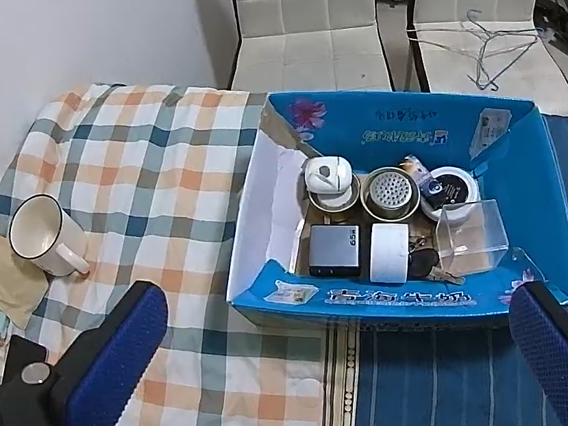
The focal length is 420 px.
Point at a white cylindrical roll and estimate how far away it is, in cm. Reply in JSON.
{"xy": [389, 251], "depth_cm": 43.0}
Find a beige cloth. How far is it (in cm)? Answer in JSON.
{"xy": [3, 277], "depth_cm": 43.0}
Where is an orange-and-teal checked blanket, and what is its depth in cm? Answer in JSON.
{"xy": [168, 175], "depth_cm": 55.9}
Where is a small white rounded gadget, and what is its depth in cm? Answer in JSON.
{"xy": [327, 175], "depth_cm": 49.6}
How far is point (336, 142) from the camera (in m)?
0.528
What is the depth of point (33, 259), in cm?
42.1
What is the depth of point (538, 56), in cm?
112.0
